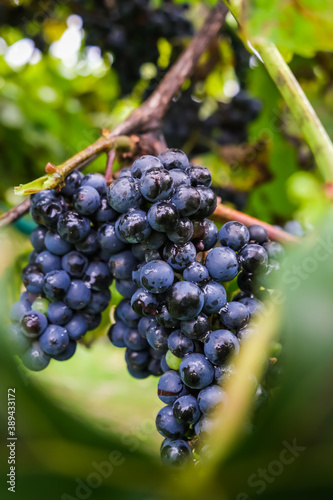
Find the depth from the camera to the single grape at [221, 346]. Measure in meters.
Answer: 0.303 m
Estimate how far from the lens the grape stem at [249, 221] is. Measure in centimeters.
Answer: 36.1 cm
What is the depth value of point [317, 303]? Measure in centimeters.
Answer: 22.2 cm
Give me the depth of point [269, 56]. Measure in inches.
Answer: 13.7 in
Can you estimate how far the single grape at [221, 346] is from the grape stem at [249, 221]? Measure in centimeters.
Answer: 8.1 cm
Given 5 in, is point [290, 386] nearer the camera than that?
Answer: No
